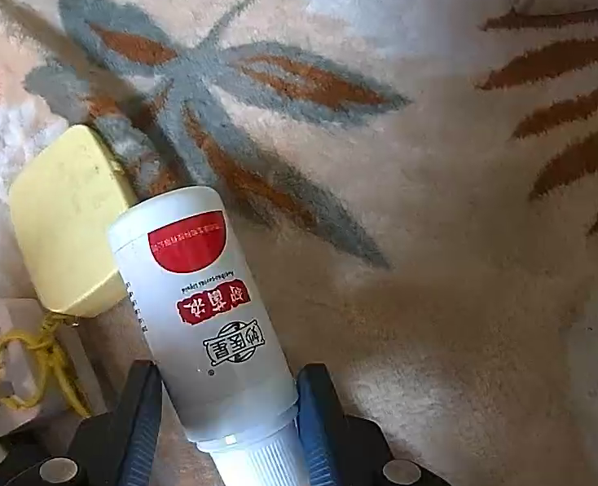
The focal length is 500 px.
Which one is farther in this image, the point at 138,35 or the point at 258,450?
the point at 138,35

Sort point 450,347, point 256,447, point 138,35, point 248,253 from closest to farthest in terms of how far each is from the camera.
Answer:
point 256,447 < point 450,347 < point 248,253 < point 138,35

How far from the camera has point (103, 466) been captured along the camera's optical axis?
0.244 feet

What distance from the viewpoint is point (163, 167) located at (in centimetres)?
15.8

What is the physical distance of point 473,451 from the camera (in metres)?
0.121

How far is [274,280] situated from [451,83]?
7.8 centimetres

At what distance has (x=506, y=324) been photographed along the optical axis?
12.4cm

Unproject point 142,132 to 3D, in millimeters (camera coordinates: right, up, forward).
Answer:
(-53, 38, 164)

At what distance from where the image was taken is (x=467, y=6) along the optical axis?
0.454 ft

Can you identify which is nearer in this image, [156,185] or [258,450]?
[258,450]

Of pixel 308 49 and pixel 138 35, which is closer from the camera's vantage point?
pixel 308 49

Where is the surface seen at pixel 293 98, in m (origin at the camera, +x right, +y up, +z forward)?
(-0.001, 0.045, 0.153)

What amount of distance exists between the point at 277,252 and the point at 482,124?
2.80 inches

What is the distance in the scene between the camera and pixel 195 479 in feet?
0.482

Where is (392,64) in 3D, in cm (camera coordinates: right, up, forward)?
(2.9, 5.4, 14.4)

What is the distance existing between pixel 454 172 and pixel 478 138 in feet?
0.041

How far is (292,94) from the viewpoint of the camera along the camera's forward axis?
153 millimetres

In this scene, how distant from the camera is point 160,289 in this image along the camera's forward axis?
4.10 inches

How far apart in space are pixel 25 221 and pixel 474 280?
0.147 metres

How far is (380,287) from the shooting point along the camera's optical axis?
0.453 feet

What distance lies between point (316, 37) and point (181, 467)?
14.6cm

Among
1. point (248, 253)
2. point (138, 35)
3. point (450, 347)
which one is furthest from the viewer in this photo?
point (138, 35)

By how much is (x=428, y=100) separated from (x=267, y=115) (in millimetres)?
51
